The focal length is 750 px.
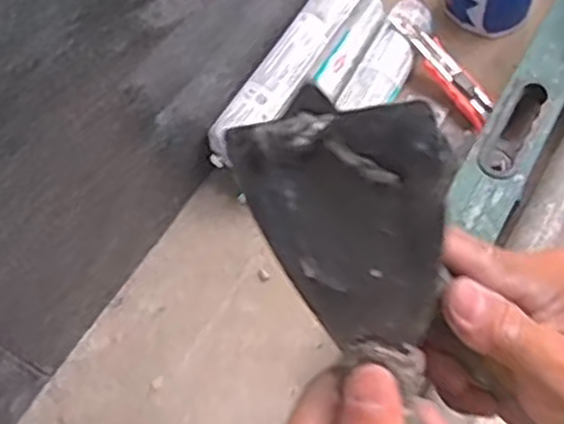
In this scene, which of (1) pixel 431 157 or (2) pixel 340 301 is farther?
(2) pixel 340 301

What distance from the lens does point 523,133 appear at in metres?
0.755

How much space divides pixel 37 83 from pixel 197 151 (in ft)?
0.820

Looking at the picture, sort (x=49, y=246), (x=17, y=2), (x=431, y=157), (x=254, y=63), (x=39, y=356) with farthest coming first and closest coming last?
(x=254, y=63), (x=39, y=356), (x=49, y=246), (x=17, y=2), (x=431, y=157)

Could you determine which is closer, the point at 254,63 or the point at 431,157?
the point at 431,157

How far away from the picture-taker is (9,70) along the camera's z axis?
47.3cm

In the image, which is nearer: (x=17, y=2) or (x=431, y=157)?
(x=431, y=157)

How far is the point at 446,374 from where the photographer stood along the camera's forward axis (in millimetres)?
318

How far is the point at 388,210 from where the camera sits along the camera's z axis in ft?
0.856

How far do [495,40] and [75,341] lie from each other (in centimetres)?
54.5

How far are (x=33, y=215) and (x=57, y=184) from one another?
28 millimetres

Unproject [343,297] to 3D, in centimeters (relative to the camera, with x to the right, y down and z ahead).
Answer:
(2.4, 3.3, 28.9)

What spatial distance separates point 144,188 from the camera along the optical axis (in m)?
0.694

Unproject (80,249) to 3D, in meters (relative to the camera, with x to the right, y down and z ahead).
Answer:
(-0.167, 0.031, 0.648)

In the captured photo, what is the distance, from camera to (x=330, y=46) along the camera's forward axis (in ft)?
2.524

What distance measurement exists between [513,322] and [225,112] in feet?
1.594

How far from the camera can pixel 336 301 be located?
0.292 metres

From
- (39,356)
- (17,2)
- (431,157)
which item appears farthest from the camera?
(39,356)

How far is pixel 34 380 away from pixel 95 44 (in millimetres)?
317

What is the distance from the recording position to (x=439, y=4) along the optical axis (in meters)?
0.855

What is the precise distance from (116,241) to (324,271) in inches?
17.13

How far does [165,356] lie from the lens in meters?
0.723

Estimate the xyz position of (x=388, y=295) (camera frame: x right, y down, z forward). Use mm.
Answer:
(39, 31, 274)
